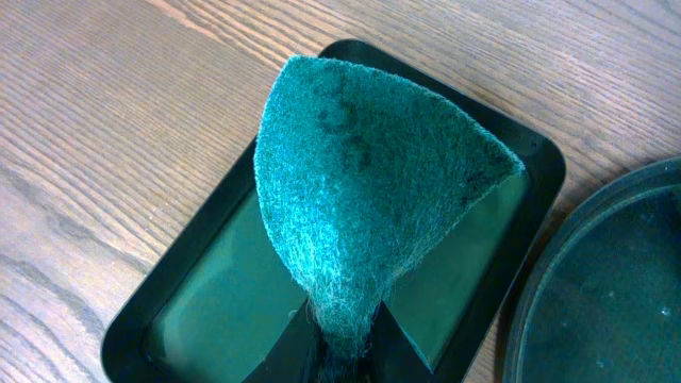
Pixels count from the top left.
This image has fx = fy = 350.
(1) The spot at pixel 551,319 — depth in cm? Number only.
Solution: 22.8
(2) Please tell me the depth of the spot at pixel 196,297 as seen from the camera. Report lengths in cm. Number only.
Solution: 24.0
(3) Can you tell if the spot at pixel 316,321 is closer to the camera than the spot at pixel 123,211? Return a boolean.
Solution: True
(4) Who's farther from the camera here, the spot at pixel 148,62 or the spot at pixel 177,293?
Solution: spot at pixel 148,62
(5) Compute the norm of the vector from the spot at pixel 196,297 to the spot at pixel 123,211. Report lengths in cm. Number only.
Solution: 9.1
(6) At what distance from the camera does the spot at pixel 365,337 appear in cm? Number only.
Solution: 7.1
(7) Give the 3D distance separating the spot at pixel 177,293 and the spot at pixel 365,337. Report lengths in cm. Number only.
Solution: 21.2
